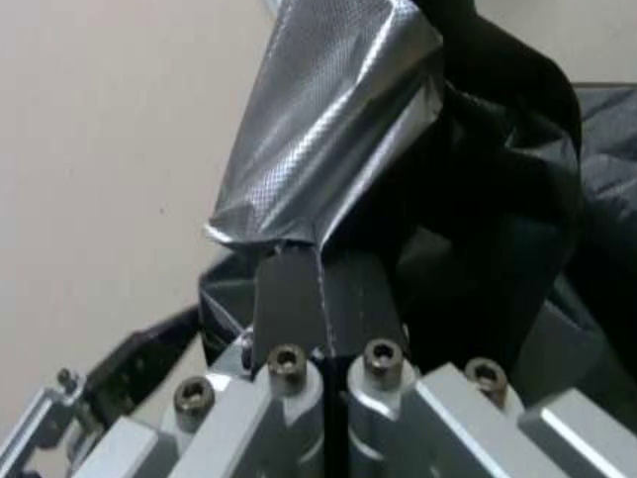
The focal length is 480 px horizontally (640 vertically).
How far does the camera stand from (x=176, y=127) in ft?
1.25

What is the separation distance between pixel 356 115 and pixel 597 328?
17.1 centimetres

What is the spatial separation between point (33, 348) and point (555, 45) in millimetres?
502

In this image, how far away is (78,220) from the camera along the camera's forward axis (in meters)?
0.44

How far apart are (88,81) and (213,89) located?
15.4 centimetres

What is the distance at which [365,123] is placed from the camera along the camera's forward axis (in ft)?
0.40

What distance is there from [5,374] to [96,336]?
0.532 ft

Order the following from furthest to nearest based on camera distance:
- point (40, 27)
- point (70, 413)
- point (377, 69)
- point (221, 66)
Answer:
point (40, 27) → point (221, 66) → point (70, 413) → point (377, 69)

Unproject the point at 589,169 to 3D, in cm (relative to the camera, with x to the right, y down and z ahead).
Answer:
(12.3, -2.4, 23.0)

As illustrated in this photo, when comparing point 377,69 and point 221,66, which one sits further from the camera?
point 221,66

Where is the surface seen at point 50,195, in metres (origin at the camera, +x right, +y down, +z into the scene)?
(-0.269, -0.032, 0.461)

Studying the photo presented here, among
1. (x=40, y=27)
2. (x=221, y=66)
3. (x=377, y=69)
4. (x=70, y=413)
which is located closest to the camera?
(x=377, y=69)

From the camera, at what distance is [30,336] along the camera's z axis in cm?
48.3

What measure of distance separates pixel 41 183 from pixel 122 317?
15.4cm

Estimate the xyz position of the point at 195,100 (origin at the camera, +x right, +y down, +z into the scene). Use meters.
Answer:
(-0.098, -0.082, 0.371)

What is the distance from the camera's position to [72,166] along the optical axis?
444mm

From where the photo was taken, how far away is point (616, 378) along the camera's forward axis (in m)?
0.23

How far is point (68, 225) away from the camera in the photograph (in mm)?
447

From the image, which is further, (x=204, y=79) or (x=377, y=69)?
(x=204, y=79)

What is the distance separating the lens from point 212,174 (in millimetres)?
367

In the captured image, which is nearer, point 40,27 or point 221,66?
point 221,66

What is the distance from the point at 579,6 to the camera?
25.5cm
